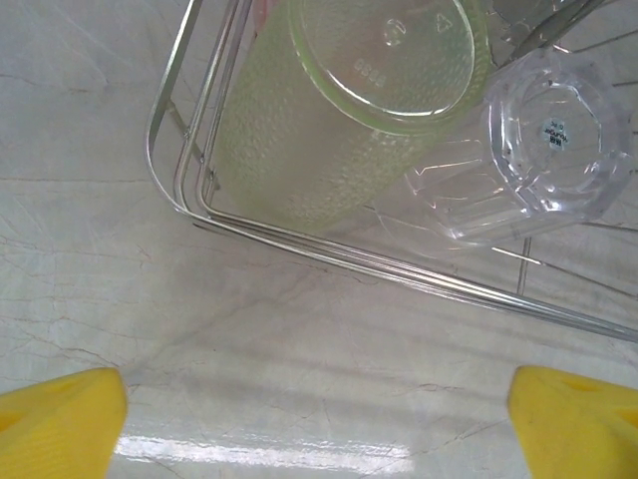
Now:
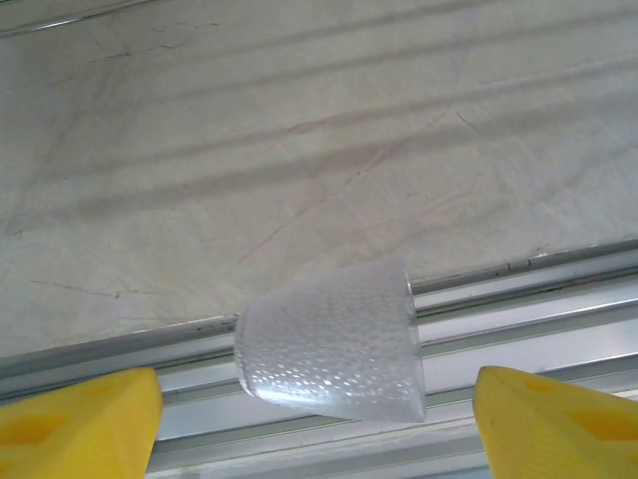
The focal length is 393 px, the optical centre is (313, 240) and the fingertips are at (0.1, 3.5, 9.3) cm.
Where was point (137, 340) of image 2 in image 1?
out of view
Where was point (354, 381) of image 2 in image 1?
out of view
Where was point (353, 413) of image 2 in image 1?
out of view
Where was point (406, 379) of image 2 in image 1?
out of view
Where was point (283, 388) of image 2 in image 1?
out of view
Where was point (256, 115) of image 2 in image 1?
[402, 363]
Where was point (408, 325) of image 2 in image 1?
out of view
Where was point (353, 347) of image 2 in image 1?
out of view
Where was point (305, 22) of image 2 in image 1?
[458, 310]
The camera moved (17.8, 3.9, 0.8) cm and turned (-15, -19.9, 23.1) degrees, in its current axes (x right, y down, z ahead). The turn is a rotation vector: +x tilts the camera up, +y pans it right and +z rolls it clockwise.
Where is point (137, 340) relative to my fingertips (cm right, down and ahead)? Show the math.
In image 1: out of view, so can't triangulate
Depth by eye ~ 22.7 cm
Right of the camera = (x - centre x) * depth / focal length = (137 - 313) * 22.7 / 393 = -10.2 cm
Down from the camera = (y - centre y) * depth / focal length = (340 - 240) * 22.7 / 393 = 5.8 cm
Offset = (right, down, depth) - fingertips = (-10.2, 5.8, 22.7) - (0.1, 3.5, 9.3) = (-10.3, 2.3, 13.4) cm
Between the fingers? no
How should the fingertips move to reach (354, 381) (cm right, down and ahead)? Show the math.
In image 1: out of view, so can't triangulate
Depth by eye ~ 15.0 cm
Right of the camera = (x - centre x) * depth / focal length = (354 - 313) * 15.0 / 393 = 1.6 cm
Down from the camera = (y - centre y) * depth / focal length = (381 - 240) * 15.0 / 393 = 5.4 cm
Offset = (right, down, depth) - fingertips = (1.6, 5.4, 15.0) - (0.1, 3.5, 9.3) = (1.5, 1.9, 5.7) cm
Between the fingers? no
